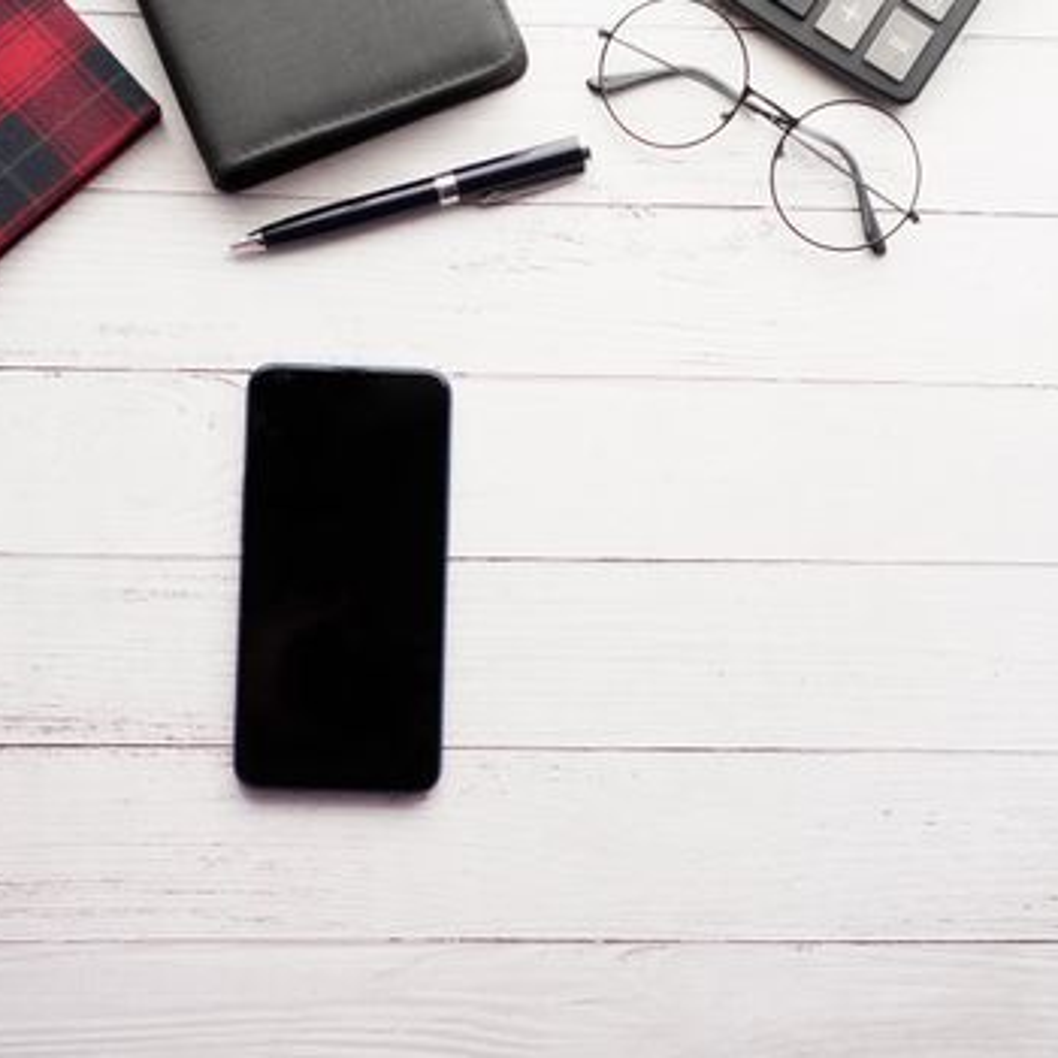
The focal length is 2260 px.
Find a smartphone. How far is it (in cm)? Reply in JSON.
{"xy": [343, 578], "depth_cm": 82.3}
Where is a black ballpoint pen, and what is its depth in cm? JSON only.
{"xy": [430, 194], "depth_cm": 83.0}
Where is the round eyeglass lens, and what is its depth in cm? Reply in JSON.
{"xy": [847, 176], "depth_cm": 84.5}
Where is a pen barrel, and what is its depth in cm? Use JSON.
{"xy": [352, 213], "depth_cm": 82.7}
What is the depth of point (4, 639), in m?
0.823
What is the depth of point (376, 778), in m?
0.819
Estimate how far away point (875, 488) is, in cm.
84.1
